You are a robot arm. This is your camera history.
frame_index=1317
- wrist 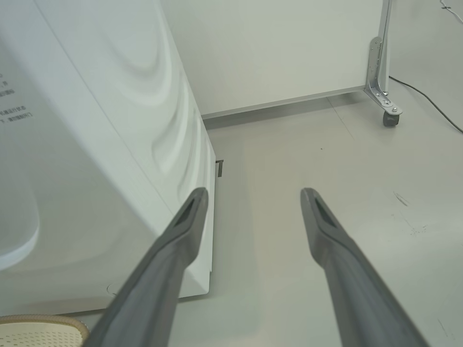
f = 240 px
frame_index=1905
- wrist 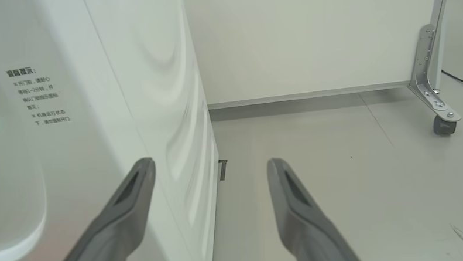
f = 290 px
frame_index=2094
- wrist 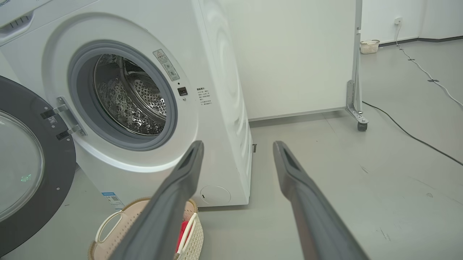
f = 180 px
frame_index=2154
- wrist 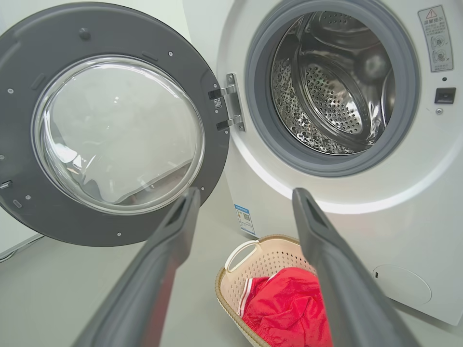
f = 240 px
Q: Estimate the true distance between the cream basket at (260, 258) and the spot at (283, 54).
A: Approximately 49.4 centimeters
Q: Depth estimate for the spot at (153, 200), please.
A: Approximately 51.4 centimeters
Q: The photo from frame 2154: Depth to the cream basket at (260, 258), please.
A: Approximately 61.9 centimeters
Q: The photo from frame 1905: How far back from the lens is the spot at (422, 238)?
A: Approximately 56.9 centimeters
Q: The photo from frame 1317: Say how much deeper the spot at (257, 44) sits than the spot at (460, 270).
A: Approximately 36.2 centimeters
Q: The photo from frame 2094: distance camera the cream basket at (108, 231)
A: Approximately 57.5 centimeters
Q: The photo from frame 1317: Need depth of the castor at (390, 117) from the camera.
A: Approximately 75.0 centimeters
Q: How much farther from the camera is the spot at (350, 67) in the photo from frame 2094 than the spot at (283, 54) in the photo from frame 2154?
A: 42.5 centimeters
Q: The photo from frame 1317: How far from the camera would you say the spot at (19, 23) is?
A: Approximately 18.0 centimeters
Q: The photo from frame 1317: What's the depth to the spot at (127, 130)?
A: Approximately 30.1 centimeters
